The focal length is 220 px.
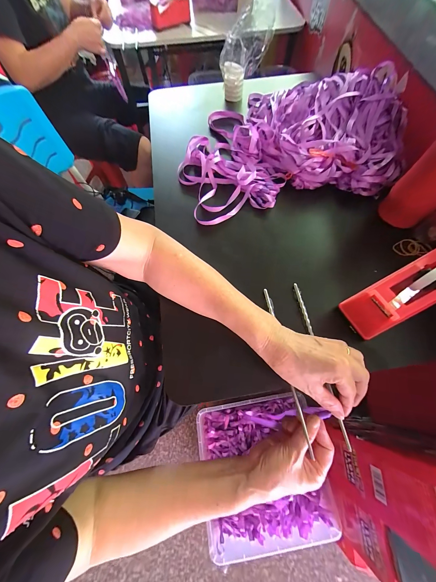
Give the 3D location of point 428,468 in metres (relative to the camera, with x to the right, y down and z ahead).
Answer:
(0.262, 0.221, 0.271)

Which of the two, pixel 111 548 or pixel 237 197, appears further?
pixel 237 197

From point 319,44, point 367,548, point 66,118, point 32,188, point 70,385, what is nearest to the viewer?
point 32,188

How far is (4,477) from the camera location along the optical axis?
14.7 cm

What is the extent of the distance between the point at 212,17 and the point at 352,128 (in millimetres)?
1043

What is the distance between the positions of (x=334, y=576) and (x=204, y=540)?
1.523ft

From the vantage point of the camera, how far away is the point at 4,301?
0.499 feet

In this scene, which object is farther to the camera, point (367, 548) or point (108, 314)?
point (367, 548)

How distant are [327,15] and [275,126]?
725mm

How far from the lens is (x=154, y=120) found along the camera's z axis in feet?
2.244

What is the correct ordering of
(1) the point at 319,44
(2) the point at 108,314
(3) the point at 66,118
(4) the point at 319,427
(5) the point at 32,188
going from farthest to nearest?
(3) the point at 66,118, (1) the point at 319,44, (4) the point at 319,427, (2) the point at 108,314, (5) the point at 32,188

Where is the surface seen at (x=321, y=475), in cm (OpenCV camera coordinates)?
(12.7, 22.7, 26.9)

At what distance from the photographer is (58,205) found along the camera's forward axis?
192mm

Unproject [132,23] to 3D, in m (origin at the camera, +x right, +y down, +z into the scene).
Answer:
(-0.369, -1.151, 0.938)

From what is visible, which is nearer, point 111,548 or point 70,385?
point 70,385

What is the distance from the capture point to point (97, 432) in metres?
0.222

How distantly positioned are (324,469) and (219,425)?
0.397 metres

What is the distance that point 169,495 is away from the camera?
279mm

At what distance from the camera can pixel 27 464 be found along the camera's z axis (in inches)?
6.24

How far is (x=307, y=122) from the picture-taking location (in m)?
0.444

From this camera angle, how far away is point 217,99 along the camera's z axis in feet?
2.031

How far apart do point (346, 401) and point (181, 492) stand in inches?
9.34

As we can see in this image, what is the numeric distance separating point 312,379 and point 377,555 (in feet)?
1.391
